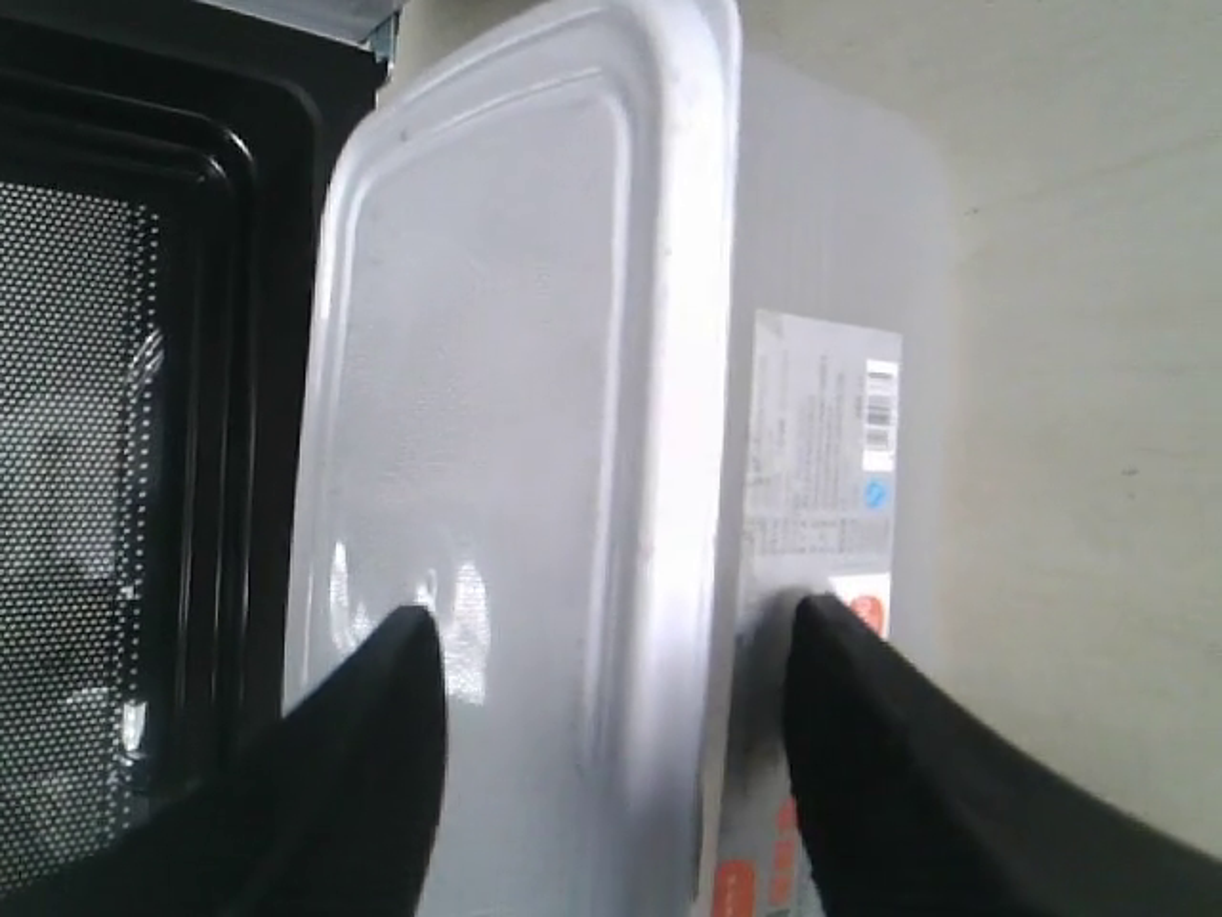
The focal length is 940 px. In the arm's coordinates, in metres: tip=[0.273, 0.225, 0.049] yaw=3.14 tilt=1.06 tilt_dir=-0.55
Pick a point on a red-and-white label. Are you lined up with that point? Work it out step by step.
Red-and-white label: pixel (823, 478)
Going straight down, the gripper lands at: (619, 685)
Gap right in the image: about 0.008 m
Gap up in the image: about 0.027 m
Image right, in the arm's axes = (cos(yaw), sin(yaw)) = (cos(3.14), sin(3.14)) = (-1.000, 0.002)
Image up, in the arm's axes = (-sin(yaw), cos(yaw)) = (-0.002, -1.000)
Move = gap right * image right + gap up * image up = 0.008 * (-1.000, 0.002) + 0.027 * (-0.002, -1.000) = (-0.008, -0.027) m
New position = tip + move = (0.273, 0.225) + (-0.008, -0.027) = (0.265, 0.198) m
Distance to move = sqrt((-0.008)^2 + (-0.027)^2) = 0.028 m
Lined up (within 0.02 m)? 0.028 >= 0.02, so no
